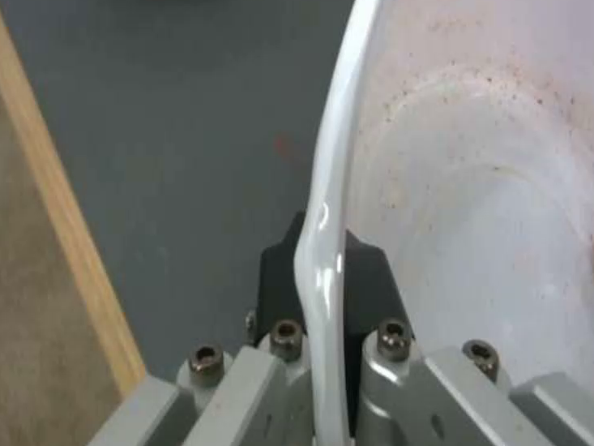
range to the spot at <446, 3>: 16 centimeters.
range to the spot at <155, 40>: 25 centimeters.
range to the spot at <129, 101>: 24 centimeters.
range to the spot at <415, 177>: 17 centimeters.
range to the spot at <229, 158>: 23 centimeters.
